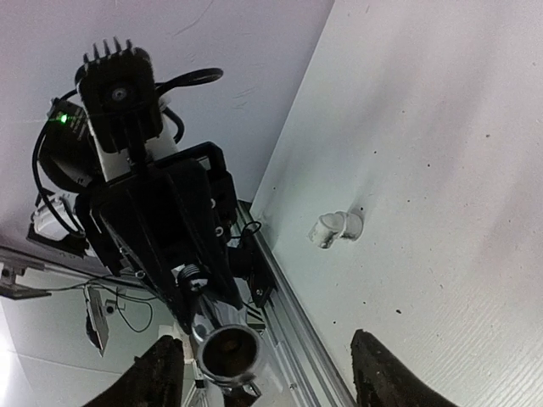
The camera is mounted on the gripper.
[request] Looking at this frame, should the TCP go left to align with the white fitting @ (335, 227)? Reply YES or NO.
[reply] NO
[request] After a 20 cm push forward along its pointing axis, is the end effector still shy of the white fitting @ (335, 227)? Reply YES or NO.
[reply] YES
